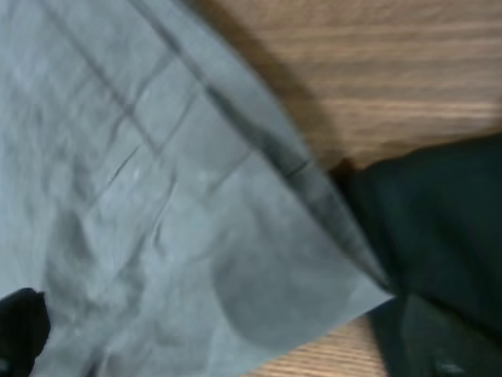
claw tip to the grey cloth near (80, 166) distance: 10.9 cm
